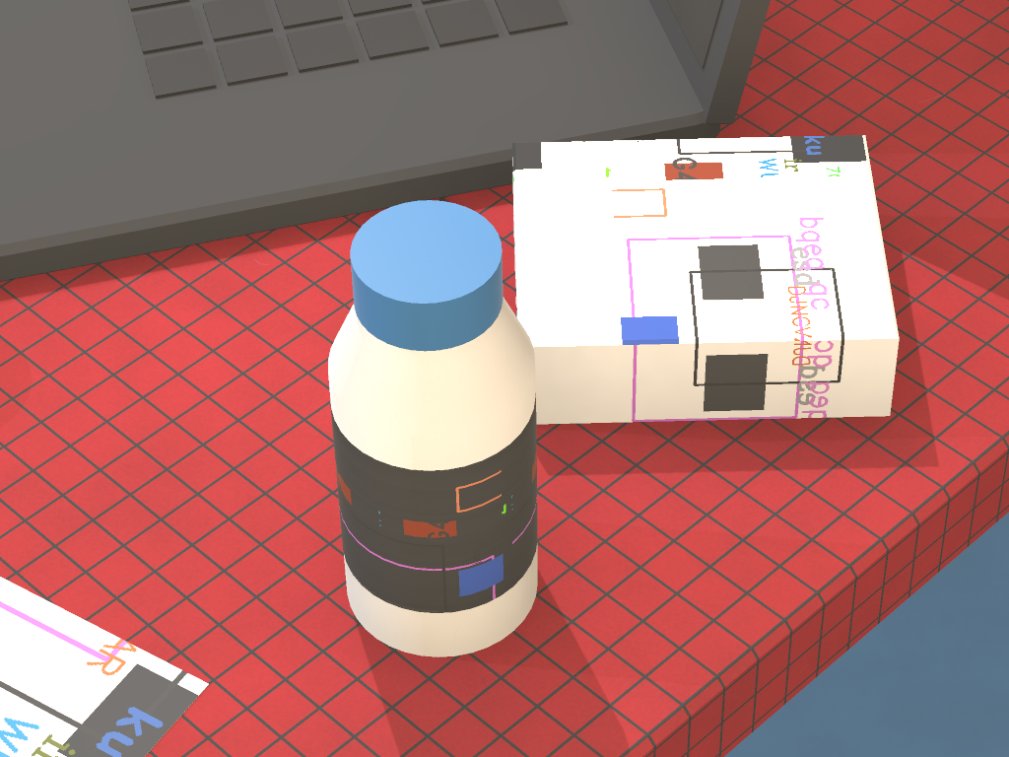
Question: How far is the bottle seen at (435, 435) from where the picture was taken? In meters, please. Round it. Answer in a sentence.
Answer: Seen from the camera, the bottle seen at (435, 435) lies at a depth of 0.56 m.

Question: If I'm looking through this camera, how far away is the box seen at (703, 279)? In meters, please. Round it. Answer in a sentence.
Answer: Measured from the camera, the box seen at (703, 279) is 0.65 m away.

Question: what is distance of the spot at (355, 215) to the camera
In meters, please. Round it. Answer in a sentence.
Answer: The camera is separated from the spot at (355, 215) by 0.71 m.

Question: Are the camera and the spot at (536, 379) more than 0.4 m apart? Return a boolean.
Answer: True

Question: What distance is the spot at (899, 618) from the camera at? In meters, please. Round it. Answer in a sentence.
Answer: From where the picture was taken, the spot at (899, 618) is about 1.71 m away.

